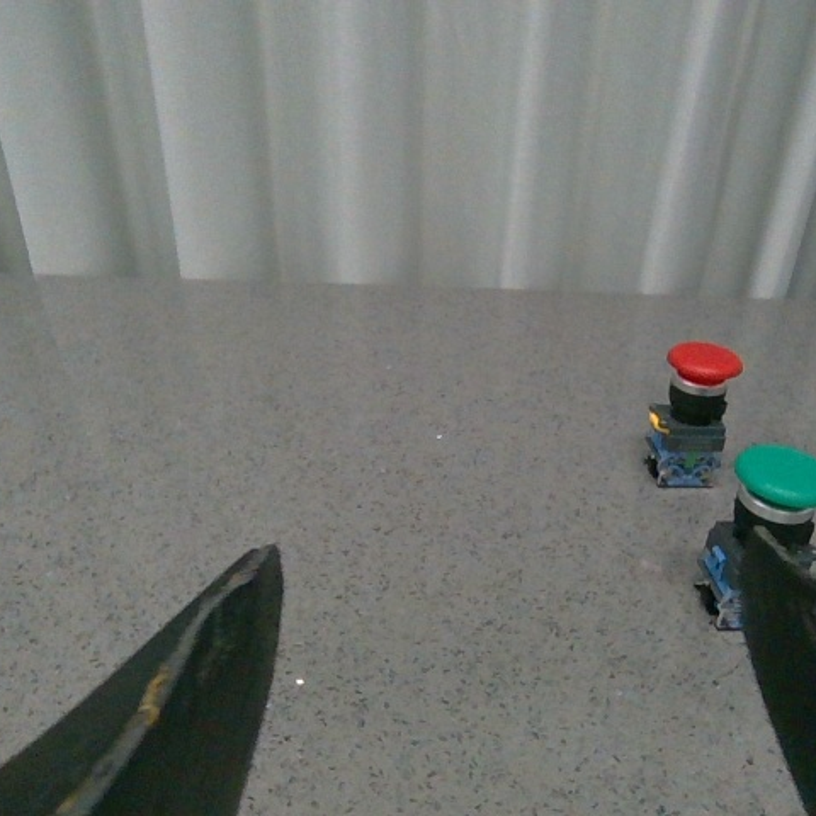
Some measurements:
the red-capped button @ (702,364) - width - 3.7 cm
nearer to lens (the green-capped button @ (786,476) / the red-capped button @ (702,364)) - The green-capped button
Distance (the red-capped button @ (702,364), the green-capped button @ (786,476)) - 10.2 cm
